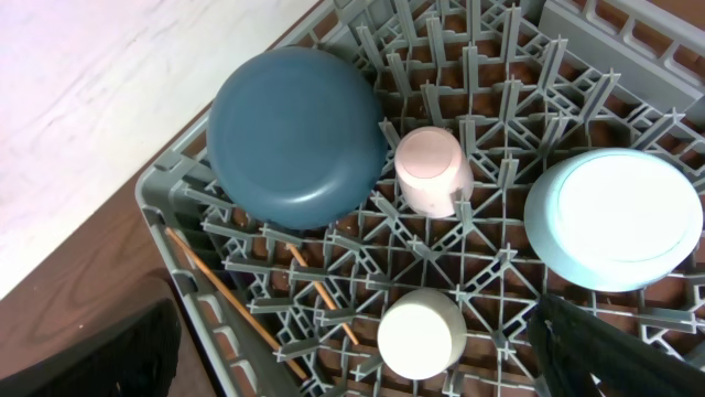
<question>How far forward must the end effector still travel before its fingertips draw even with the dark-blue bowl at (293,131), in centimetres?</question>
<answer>About 27.5 cm.</answer>
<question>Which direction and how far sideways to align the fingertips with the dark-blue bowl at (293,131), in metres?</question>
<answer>Looks like 0.057 m to the left.</answer>
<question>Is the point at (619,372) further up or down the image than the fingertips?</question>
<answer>In the image, the point at (619,372) appears further down.</answer>
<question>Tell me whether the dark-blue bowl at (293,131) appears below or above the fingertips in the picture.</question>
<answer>In the picture, the dark-blue bowl at (293,131) is above the fingertips.</answer>
